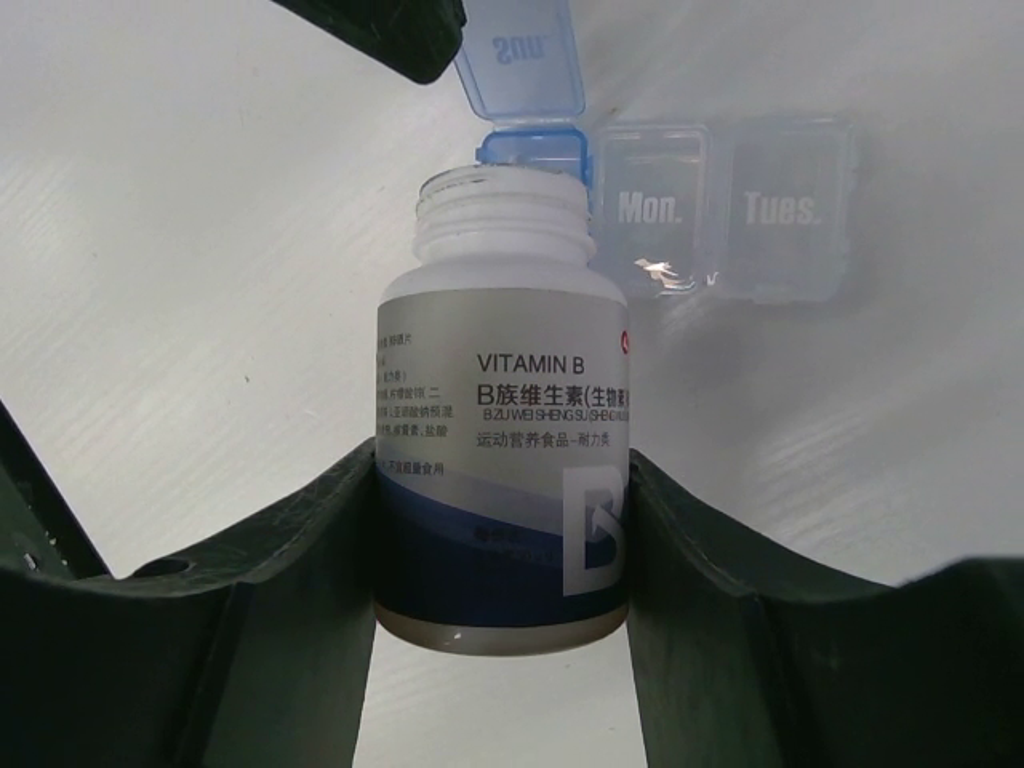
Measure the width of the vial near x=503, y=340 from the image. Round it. 5 centimeters
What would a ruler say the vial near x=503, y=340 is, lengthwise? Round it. 8 centimeters
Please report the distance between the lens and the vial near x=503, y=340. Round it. 10 centimeters
